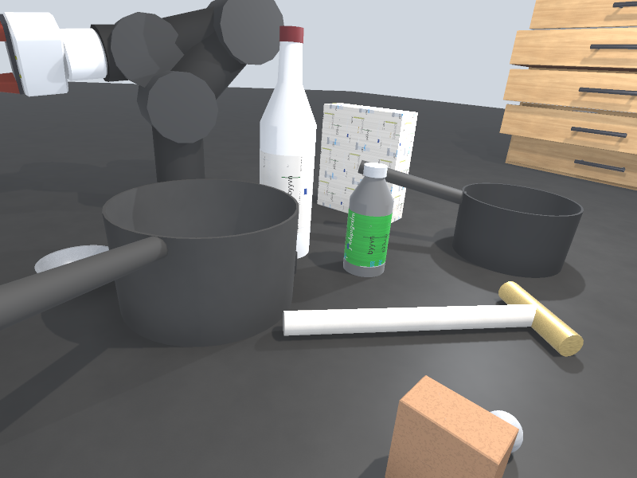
d_depth(the surface at (267, 51), the pot at (504, 229)) = 0.104m
the box at (359, 143) depth (from camera) = 0.722m
the bottle at (290, 134) camera range = 0.504m
the hammer at (441, 319) camera depth = 0.422m
